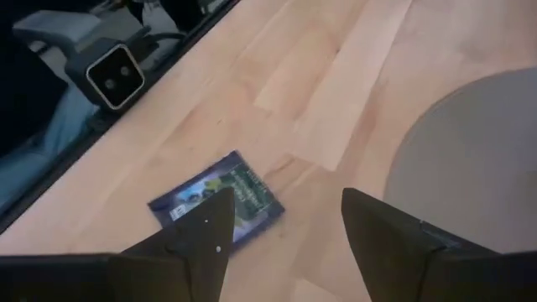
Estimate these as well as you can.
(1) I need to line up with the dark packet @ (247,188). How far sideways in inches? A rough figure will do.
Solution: 1 in left.
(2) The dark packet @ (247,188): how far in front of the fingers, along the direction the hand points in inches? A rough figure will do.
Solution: ~3 in.
